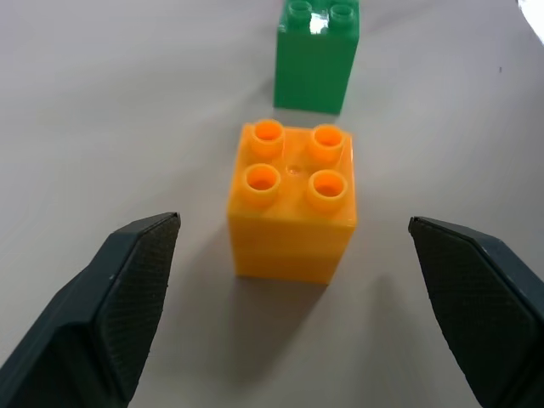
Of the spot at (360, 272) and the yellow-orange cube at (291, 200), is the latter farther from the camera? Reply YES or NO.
NO
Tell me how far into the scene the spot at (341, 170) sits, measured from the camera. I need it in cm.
9.7 cm
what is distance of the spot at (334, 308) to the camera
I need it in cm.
10.6 cm
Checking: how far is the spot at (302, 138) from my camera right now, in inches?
4.1 in
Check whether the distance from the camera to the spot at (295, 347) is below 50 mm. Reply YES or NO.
NO
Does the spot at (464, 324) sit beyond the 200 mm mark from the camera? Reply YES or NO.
NO
